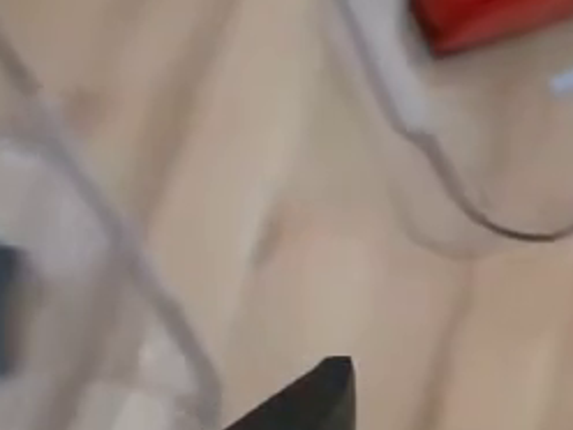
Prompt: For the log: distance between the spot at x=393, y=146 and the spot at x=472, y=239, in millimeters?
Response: Roughly 54 millimeters.

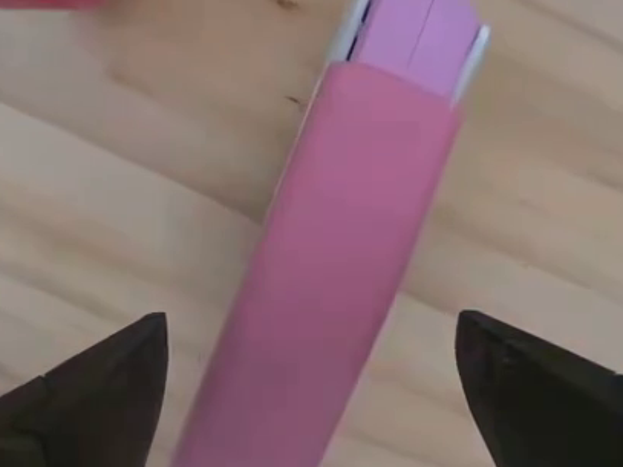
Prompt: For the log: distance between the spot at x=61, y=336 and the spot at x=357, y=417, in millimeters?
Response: Roughly 112 millimeters.

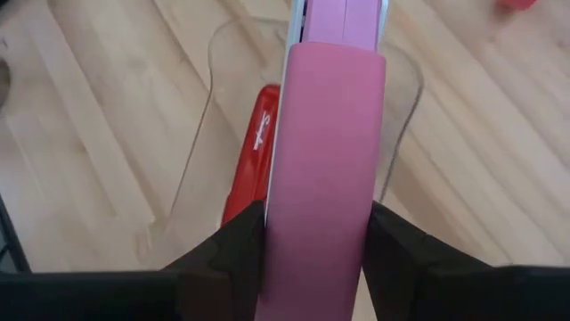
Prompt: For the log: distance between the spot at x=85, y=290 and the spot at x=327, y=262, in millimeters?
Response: Roughly 69 millimeters.

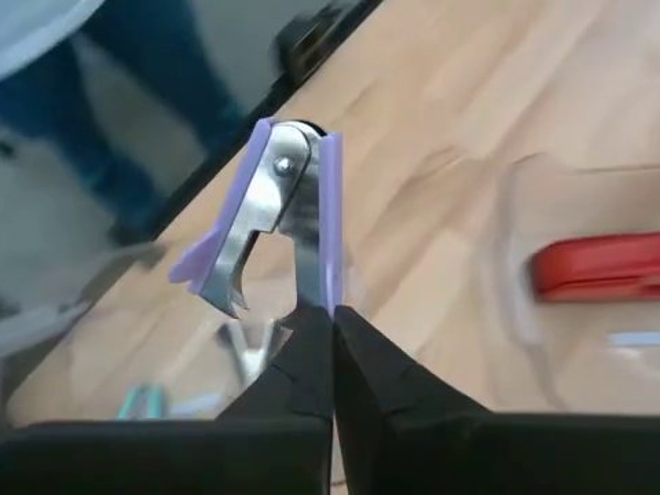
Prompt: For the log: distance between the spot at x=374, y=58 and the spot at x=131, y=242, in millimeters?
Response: Roughly 312 millimeters.

